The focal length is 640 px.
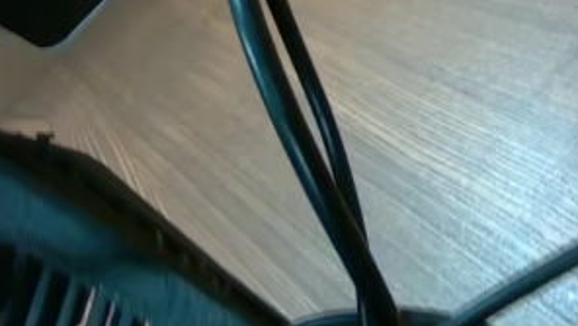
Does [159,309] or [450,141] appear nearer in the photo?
[159,309]

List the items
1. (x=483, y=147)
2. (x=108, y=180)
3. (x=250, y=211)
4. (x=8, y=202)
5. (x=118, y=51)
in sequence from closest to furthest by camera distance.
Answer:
(x=8, y=202)
(x=108, y=180)
(x=483, y=147)
(x=250, y=211)
(x=118, y=51)

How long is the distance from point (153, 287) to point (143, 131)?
1.484 feet

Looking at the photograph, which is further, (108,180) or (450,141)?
(450,141)

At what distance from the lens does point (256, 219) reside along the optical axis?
0.388m

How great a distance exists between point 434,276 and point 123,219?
190 millimetres

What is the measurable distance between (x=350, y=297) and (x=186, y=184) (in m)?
0.191

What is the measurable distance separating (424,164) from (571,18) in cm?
10.8

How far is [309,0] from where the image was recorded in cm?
49.5

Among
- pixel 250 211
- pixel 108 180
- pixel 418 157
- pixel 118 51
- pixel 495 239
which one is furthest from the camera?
pixel 118 51

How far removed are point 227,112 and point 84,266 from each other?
378mm

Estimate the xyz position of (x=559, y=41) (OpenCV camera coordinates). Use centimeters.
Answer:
(13.8, -6.2, 30.4)

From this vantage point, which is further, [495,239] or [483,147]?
[483,147]

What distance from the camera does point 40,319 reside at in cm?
10.7

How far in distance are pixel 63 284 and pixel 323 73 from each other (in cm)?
33.6

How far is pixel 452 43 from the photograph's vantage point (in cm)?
35.9

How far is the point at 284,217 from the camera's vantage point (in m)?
0.372

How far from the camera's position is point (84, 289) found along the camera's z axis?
10.7 centimetres

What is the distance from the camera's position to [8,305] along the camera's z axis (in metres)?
0.106

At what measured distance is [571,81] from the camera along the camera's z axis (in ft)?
0.938

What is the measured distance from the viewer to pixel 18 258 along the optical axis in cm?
10.6

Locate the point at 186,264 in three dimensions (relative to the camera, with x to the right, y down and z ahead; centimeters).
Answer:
(-1.8, 1.8, 12.0)

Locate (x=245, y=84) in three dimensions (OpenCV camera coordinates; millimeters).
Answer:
(-30, -58, 486)
